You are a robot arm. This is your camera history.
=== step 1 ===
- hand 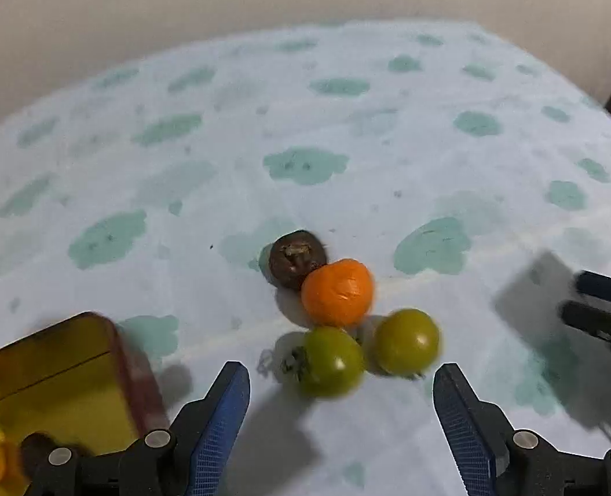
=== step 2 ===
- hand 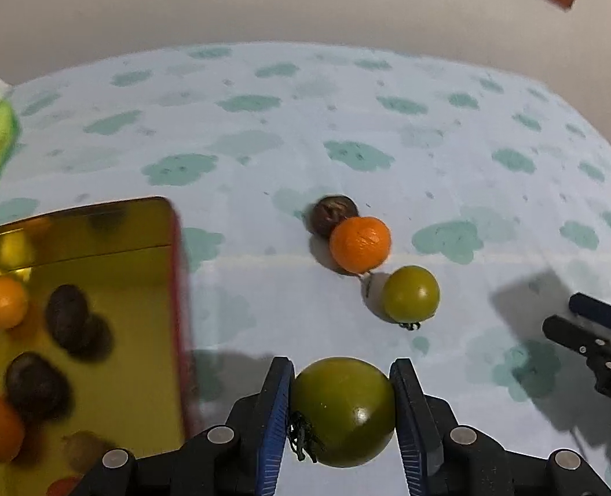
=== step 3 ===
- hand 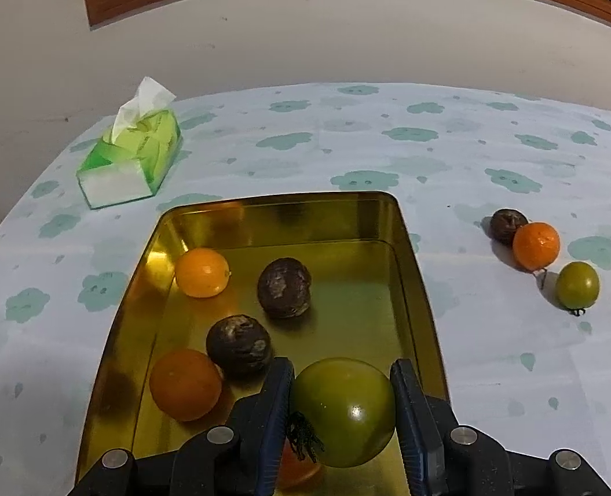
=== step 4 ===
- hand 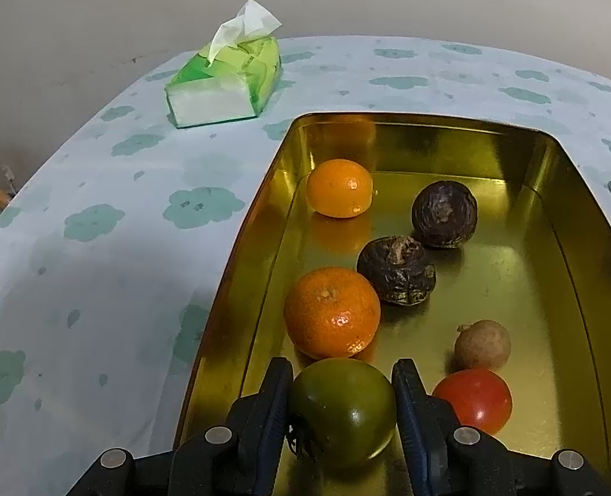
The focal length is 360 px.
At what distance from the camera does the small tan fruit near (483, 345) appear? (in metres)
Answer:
about 0.132 m
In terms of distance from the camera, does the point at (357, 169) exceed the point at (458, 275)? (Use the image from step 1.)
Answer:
yes
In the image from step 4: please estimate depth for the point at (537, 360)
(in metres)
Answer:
about 0.140 m
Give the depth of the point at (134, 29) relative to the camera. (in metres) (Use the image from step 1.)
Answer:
about 0.531 m
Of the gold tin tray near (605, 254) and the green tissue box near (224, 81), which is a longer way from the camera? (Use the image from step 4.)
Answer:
the green tissue box
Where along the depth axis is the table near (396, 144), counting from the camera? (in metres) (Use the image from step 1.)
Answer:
about 0.306 m
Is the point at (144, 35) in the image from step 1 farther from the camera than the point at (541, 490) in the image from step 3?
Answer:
yes
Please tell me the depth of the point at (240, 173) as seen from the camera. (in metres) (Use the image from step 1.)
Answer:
about 0.276 m
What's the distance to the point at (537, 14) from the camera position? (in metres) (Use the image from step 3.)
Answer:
about 0.583 m
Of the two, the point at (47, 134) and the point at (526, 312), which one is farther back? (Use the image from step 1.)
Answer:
the point at (47, 134)
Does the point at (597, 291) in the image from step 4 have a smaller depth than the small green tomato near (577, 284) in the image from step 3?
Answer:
yes
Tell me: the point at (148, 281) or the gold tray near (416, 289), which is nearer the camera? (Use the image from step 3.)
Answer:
the gold tray near (416, 289)
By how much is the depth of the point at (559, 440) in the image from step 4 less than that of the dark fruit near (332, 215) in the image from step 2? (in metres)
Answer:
0.139 m
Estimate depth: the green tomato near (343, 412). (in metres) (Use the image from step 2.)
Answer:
about 0.094 m
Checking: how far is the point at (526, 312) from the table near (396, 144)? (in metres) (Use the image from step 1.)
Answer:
about 0.183 m
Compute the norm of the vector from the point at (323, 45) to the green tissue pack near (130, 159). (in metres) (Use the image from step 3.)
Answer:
about 0.574 m
